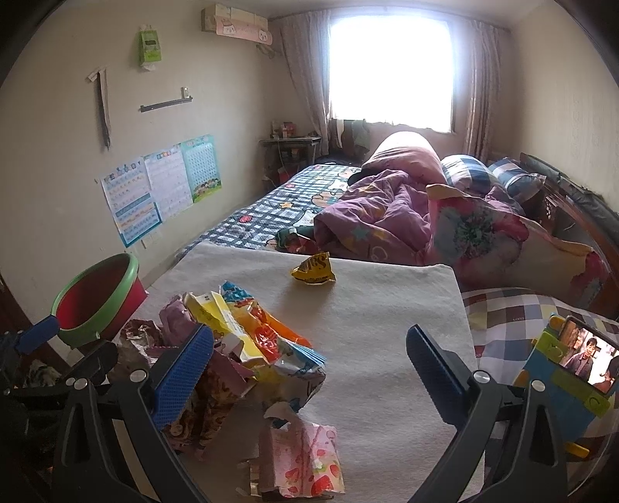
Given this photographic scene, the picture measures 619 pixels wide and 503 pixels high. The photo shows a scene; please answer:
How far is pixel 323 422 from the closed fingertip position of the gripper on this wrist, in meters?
0.151

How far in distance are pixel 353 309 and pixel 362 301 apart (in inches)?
0.82

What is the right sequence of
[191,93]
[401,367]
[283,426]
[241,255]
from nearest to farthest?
1. [283,426]
2. [401,367]
3. [241,255]
4. [191,93]

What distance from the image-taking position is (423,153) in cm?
138.6

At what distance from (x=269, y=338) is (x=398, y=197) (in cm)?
103.8

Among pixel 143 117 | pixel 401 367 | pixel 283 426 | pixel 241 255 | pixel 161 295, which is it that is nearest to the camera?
pixel 283 426

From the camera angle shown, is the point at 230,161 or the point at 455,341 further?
the point at 230,161

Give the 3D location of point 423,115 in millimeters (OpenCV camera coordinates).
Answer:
(1250, -1618, 2054)

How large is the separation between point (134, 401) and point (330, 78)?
9.825 ft

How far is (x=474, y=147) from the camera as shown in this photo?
1882 mm

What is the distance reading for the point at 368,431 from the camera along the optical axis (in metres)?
0.193

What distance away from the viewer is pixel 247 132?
234.4 centimetres

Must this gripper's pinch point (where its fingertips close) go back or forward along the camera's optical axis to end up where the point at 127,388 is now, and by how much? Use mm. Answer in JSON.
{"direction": "back", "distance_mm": 78}

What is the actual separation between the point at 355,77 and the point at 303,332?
2870 millimetres

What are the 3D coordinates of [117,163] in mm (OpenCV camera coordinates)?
(-1329, -671, 1128)

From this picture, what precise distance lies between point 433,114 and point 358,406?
9.290ft

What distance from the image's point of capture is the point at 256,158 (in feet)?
8.586

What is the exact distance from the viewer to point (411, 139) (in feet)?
5.126

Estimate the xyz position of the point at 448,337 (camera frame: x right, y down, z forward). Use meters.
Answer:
(0.190, 0.105, 0.277)

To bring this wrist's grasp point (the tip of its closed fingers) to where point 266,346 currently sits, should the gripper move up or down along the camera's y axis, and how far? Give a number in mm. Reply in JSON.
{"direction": "down", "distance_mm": 51}

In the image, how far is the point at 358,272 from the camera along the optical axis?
1.308 ft

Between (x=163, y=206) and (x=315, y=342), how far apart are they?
6.128ft

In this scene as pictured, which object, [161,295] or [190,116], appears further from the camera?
[190,116]

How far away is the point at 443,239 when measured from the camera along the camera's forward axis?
69.1cm

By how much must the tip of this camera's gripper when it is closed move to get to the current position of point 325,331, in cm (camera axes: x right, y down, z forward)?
(1.9, 5.6, 17.6)

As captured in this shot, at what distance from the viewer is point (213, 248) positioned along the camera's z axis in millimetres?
476

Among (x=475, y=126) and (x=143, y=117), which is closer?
(x=143, y=117)
